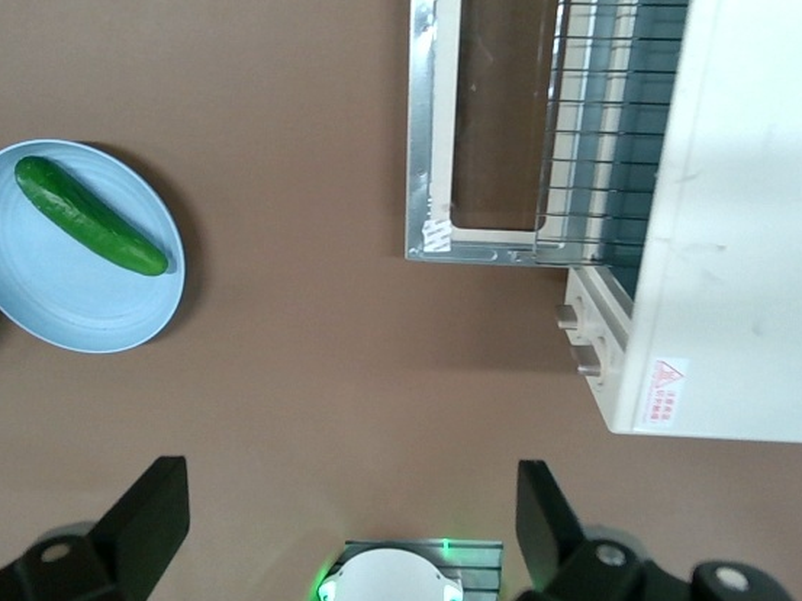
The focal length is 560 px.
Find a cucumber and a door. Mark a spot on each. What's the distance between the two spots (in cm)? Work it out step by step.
Cucumber: at (90, 214), depth ≈ 52.4 cm
Door: at (425, 109), depth ≈ 48.0 cm
Offset across the image ≈ 32.5 cm
Depth offset = 52.4 - 48.0 = 4.4 cm
Straight-line distance = √(offset across the image² + depth offset²) = √(32.5² + 4.4²) = 32.8 cm
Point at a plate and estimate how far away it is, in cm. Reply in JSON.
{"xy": [29, 282], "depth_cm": 58.3}
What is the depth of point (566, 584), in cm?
8.6
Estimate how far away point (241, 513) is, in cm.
70.1
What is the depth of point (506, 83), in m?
0.504
